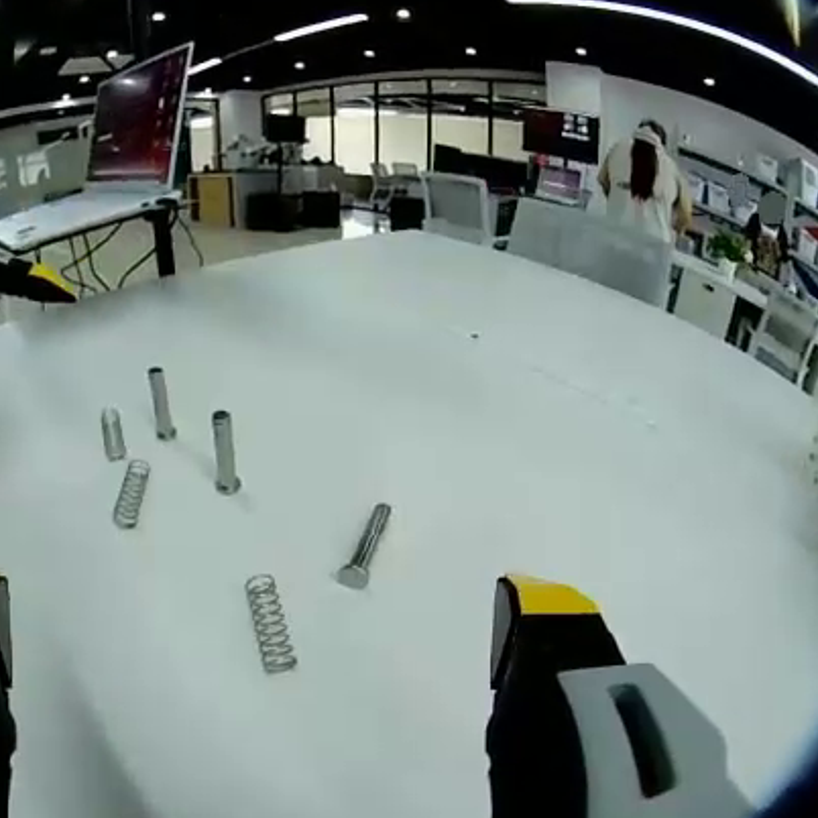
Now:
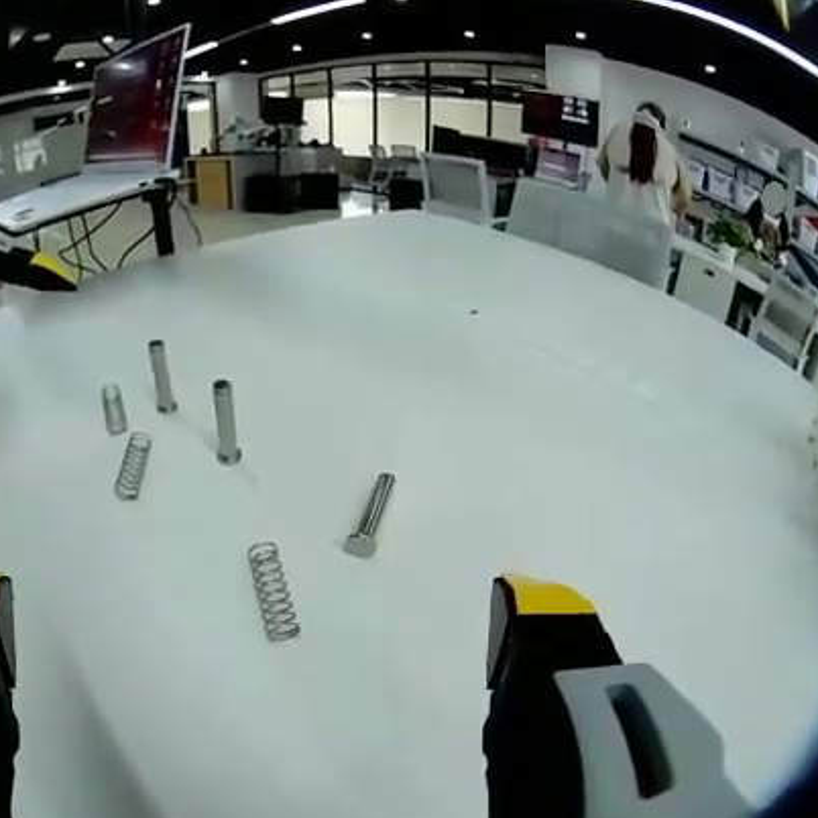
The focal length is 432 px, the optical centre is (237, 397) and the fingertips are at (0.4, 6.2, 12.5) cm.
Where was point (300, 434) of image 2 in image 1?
[298, 462]
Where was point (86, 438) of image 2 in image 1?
[85, 463]
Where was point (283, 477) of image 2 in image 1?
[282, 505]
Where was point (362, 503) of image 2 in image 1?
[358, 533]
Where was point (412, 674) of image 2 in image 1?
[407, 701]
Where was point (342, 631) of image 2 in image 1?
[338, 662]
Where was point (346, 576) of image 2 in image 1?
[342, 608]
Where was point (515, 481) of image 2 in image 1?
[512, 506]
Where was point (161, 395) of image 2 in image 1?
[160, 421]
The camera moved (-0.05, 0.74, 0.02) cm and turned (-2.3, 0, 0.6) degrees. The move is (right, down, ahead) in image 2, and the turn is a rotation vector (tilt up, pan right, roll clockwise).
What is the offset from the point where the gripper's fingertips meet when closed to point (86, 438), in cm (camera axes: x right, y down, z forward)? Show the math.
In image 1: (85, 463)
Lens distortion: small
Corrected for the turn = (85, 463) rotated by (2.3, 0, -0.6) degrees = (86, 447)
Parallax in y = 447 - 438 = 9 px, too small to triangulate
Depth ≈ 31.4 cm
Right of the camera ≈ -11.5 cm
Down from the camera ≈ 3.1 cm
From the fingertips = (right, down, depth) - fingertips = (-11.5, 3.1, 31.4) - (0.4, 6.2, 12.5) = (-11.9, -3.1, 18.9) cm
Between the fingers? no
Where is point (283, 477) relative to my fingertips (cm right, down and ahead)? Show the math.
In image 1: (282, 505)
Lens distortion: too large to triangulate
Depth ≈ 26.9 cm
Right of the camera = (x - centre x) · depth / focal length = (283 - 237) · 26.9 / 432 = 2.9 cm
Down from the camera = (y - centre y) · depth / focal length = (477 - 397) · 26.9 / 432 = 5.0 cm
From the fingertips = (right, down, depth) - fingertips = (2.9, 5.0, 26.9) - (0.4, 6.2, 12.5) = (2.5, -1.2, 14.4) cm
Between the fingers? no
